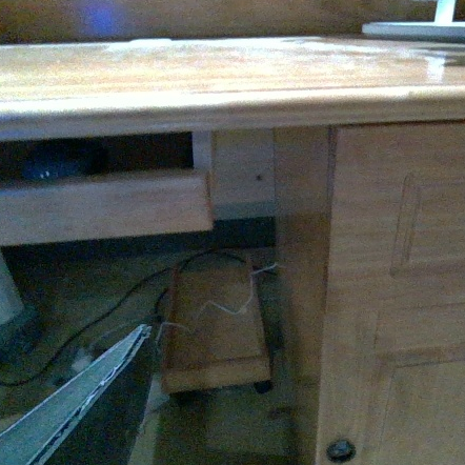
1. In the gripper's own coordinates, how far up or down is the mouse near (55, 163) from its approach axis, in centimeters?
You'd move 3.3 cm down.
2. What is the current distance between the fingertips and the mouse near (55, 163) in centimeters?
It measures 29.6 cm.
